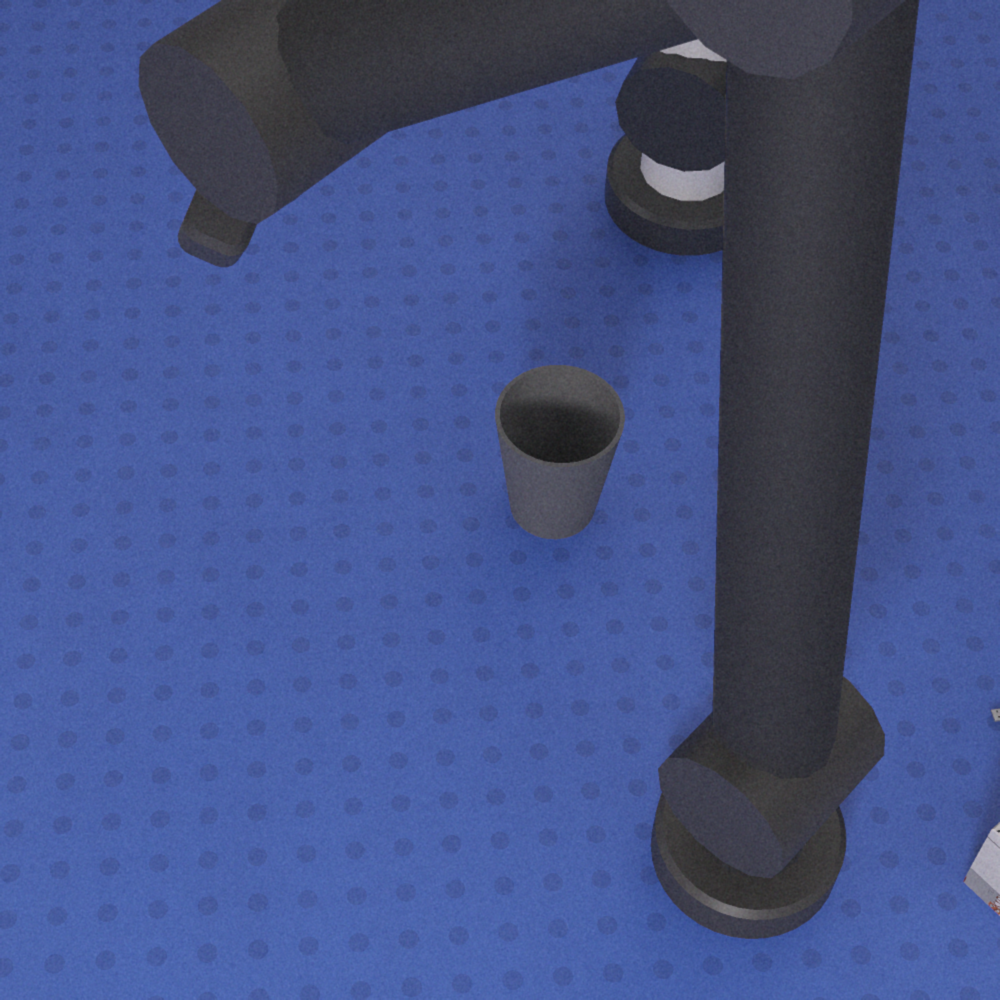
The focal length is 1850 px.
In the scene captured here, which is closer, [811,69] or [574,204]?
[811,69]

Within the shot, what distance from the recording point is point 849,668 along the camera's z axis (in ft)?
3.728

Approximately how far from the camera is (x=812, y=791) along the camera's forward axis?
93.4 centimetres

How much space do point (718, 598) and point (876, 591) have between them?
0.346 meters

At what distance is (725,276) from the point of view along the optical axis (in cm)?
70.4

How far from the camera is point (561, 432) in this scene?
1188 millimetres

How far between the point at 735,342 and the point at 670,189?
617 mm

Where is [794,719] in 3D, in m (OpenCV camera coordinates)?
(0.141, 0.105, 0.887)

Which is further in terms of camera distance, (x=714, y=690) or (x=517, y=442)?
(x=517, y=442)

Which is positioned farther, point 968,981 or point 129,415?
point 129,415

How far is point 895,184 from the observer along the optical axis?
664 millimetres

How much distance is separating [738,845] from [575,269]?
508 millimetres

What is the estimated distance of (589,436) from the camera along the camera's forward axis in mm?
1179

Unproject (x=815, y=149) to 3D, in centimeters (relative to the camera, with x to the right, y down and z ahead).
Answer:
(10.7, -11.9, 62.7)

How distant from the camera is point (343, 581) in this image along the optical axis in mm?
1164

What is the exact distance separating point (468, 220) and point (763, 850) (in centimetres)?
58.2

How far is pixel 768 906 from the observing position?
1007 mm
